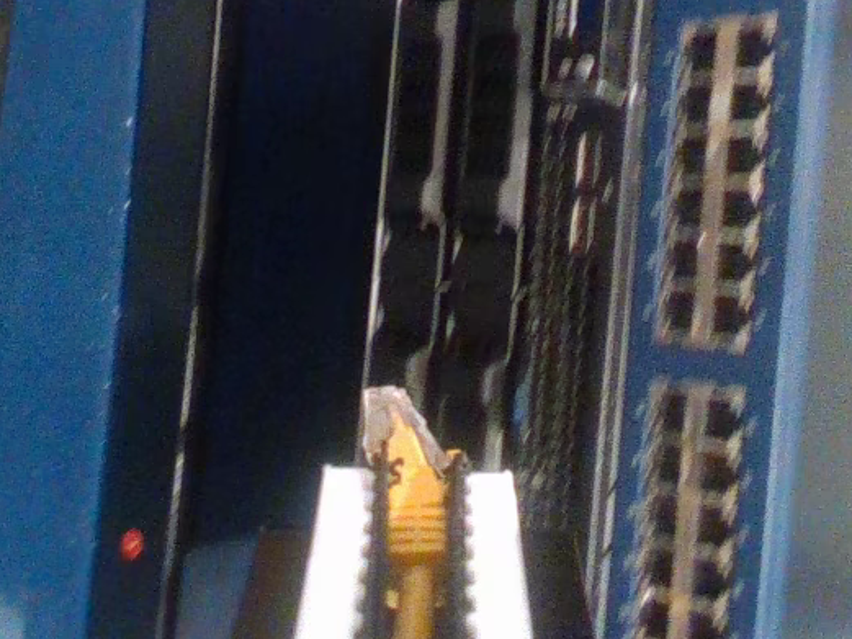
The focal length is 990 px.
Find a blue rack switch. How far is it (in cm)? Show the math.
Pixel: (725, 298)
Edge pixels: (634, 269), (809, 285)
Span in the image = √((809 − 634)² + (285 − 269)²) = 176 px
Real span ≈ 4.6 cm
Depth = focal length × real span / span in the image = 990 × 4.6 / 176 = 25.9 cm
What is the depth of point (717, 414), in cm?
26.9
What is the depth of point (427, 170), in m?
0.32
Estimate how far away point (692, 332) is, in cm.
27.3
